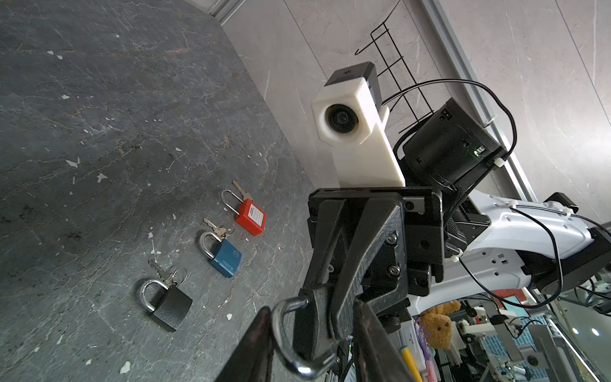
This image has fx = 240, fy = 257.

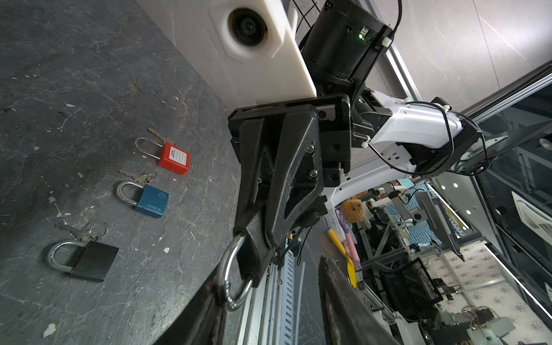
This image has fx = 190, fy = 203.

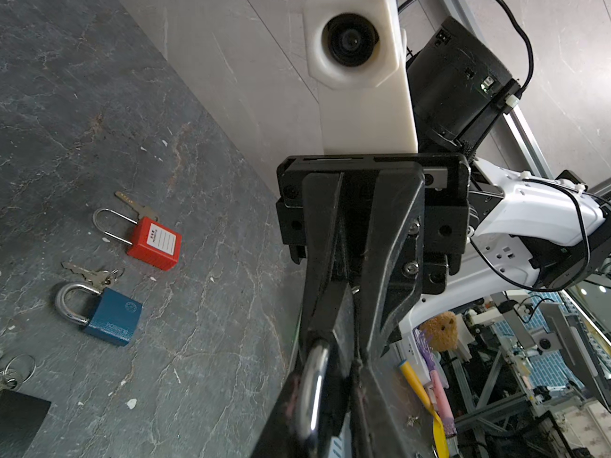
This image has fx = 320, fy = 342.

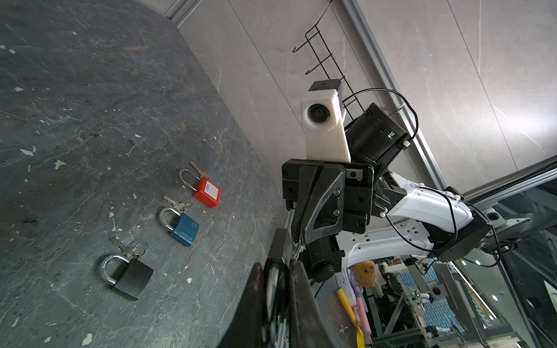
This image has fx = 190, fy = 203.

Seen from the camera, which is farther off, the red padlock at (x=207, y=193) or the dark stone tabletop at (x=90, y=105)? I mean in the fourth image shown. The red padlock.
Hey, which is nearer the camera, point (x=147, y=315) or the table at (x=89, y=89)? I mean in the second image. Point (x=147, y=315).
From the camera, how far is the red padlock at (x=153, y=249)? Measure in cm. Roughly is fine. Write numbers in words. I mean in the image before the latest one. Thirty-four centimetres.
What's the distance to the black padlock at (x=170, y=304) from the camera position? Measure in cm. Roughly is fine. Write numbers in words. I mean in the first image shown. Twenty-five centimetres.
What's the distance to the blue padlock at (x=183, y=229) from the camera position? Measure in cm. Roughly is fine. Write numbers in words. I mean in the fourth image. Twenty-nine centimetres.
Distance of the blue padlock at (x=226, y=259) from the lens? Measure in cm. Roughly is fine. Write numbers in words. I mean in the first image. Thirty-three centimetres.
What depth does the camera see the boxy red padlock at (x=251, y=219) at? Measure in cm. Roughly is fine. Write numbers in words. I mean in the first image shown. Thirty-nine centimetres.
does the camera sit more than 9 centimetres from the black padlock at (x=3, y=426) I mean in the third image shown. Yes.
